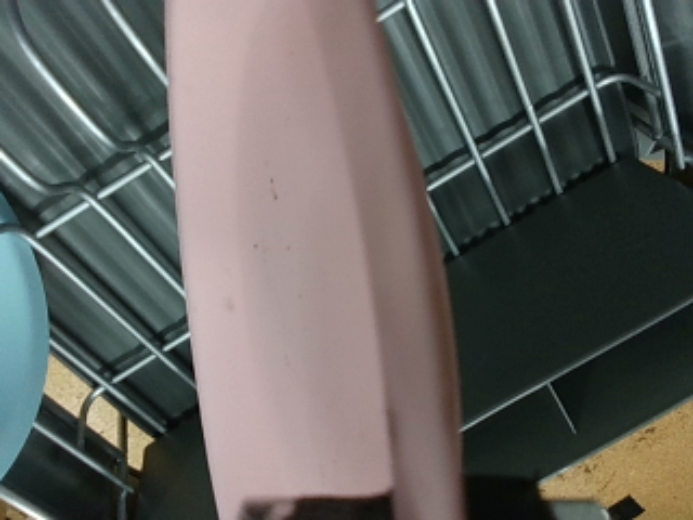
**Question:** Estimate the distance from the camera to the spot at (449, 115).
A) 0.485 m
B) 0.762 m
C) 0.308 m
D) 1.198 m
**Answer:** C

**Question:** Compare the depth of the spot at (607, 263) and the spot at (620, 152); which is closer to the camera?
A) the spot at (607, 263)
B) the spot at (620, 152)
**Answer:** A

**Question:** As seen in the photo, which lies farther from the camera: the spot at (449, 204) or the spot at (637, 44)?
A) the spot at (637, 44)
B) the spot at (449, 204)
**Answer:** B

**Question:** I need the actual distance from the spot at (620, 152) to the spot at (637, 44), not the on-screen one.
A) 0.065 m
B) 0.112 m
C) 0.037 m
**Answer:** A

**Question:** distance from camera to the spot at (557, 302)?
A) 0.282 m
B) 0.549 m
C) 0.144 m
**Answer:** A

**Question:** What's the camera's distance to the spot at (5, 81)?
A) 0.150 m
B) 0.258 m
C) 0.088 m
D) 0.442 m
**Answer:** B

**Question:** Could you work out the distance between the spot at (5, 81) and the spot at (449, 115)?
A) 0.090 m
B) 0.186 m
**Answer:** B

